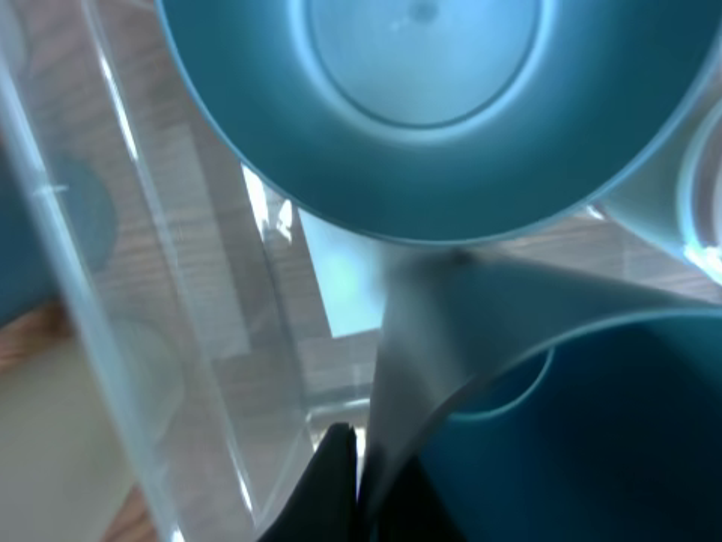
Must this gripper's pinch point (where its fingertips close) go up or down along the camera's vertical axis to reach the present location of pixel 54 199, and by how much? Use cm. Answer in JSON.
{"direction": "up", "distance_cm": 5.1}

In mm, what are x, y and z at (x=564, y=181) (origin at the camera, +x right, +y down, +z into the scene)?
(70, -31, 167)

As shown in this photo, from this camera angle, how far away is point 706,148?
0.146 m

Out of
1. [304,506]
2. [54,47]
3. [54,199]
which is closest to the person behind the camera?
[304,506]

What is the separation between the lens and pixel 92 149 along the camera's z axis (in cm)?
24.9

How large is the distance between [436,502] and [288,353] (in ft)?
0.703

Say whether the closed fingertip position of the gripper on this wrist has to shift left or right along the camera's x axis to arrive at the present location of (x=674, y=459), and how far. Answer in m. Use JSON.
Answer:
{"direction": "right", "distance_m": 0.073}

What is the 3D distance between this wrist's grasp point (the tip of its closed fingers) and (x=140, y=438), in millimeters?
76

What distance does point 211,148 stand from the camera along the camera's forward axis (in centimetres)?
24.7

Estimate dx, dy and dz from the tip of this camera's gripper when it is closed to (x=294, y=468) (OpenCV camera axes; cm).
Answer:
(-4.1, 8.4, 19.6)

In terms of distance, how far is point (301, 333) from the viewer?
0.269m

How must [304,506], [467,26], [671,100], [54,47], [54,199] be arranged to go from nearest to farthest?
[304,506], [54,199], [671,100], [467,26], [54,47]

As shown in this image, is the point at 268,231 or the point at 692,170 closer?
the point at 692,170

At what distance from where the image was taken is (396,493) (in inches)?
2.64

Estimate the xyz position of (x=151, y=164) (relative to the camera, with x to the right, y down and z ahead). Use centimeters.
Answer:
(-10.7, -5.4, 25.0)

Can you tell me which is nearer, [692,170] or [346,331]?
[692,170]

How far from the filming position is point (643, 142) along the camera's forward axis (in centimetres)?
15.1

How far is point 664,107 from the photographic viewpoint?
15.0 cm

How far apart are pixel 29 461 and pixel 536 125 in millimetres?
220

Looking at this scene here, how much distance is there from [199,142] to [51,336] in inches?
5.50

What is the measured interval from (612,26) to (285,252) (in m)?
0.175

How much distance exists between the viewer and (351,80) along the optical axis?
0.203 metres

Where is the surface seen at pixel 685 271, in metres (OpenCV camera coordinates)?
(0.171, 0.000, 0.252)

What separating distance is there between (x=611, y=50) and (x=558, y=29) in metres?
0.025

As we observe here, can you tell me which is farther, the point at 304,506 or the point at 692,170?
the point at 692,170

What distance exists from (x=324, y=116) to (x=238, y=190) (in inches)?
2.94

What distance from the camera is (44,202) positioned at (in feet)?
0.386
